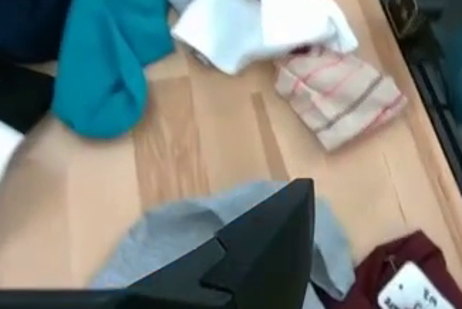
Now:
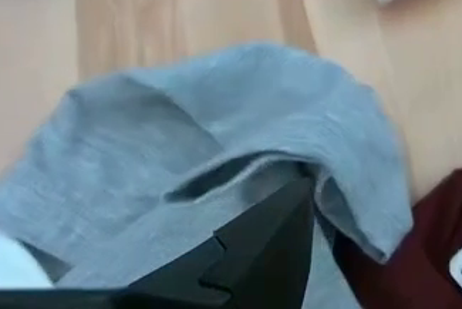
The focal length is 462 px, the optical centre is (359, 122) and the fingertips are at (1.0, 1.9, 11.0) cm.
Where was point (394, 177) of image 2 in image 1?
[343, 252]
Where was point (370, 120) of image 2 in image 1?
[330, 221]
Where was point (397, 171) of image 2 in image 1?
[345, 249]
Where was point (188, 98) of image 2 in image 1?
[226, 213]
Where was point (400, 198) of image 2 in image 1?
[348, 263]
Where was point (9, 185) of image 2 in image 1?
[107, 274]
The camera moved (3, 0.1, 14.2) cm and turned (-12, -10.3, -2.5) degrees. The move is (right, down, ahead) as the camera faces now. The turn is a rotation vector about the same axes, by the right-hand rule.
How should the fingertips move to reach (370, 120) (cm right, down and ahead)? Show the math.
In image 1: (330, 221)
Lens distortion: small
Corrected for the turn = (330, 221) rotated by (12, 10.3, 2.5) degrees = (411, 123)
Parallax in x = 411 − 370 = 41 px
Pixels from centre = 411 − 359 = 52 px
Depth = (focal length × move right − pixels from centre × move ahead) / parallax = (462 × 3 − 52 × 14.2) / 41 = (1386 − 738.4) / 41 = 647.6 / 41 = 15.8 cm
Right of the camera = (x − centre x) × depth / focal length = (370 − 359) × 15.8 / 462 = 0.4 cm
Down from the camera = (y − centre y) × depth / focal length = (120 − 122) × 15.8 / 462 = -0.1 cm
Offset = (right, down, depth) − fingertips = (0.4, -0.1, 15.8) − (1.0, 1.9, 11.0) = (-0.6, -2.0, 4.8) cm
Would closing now pinch that exact spot? no
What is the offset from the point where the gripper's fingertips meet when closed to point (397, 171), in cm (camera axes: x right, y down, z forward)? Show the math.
In image 1: (345, 249)
Lens distortion: small
Corrected for the turn = (345, 249) rotated by (12, 10.3, 2.5) degrees = (425, 151)
Parallax in x = 425 − 397 = 28 px
Pixels from centre = 425 − 359 = 66 px
Depth = (focal length × move right − pixels from centre × move ahead) / parallax = (462 × 3 − 66 × 14.2) / 28 = (1386 − 937.2) / 28 = 448.8 / 28 = 16.0 cm
Right of the camera = (x − centre x) × depth / focal length = (397 − 359) × 16.0 / 462 = 1.3 cm
Down from the camera = (y − centre y) × depth / focal length = (171 − 122) × 16.0 / 462 = 1.7 cm
Offset = (right, down, depth) − fingertips = (1.3, 1.7, 16.0) − (1.0, 1.9, 11.0) = (0.3, -0.2, 5.0) cm
Would closing now pinch that exact spot? no
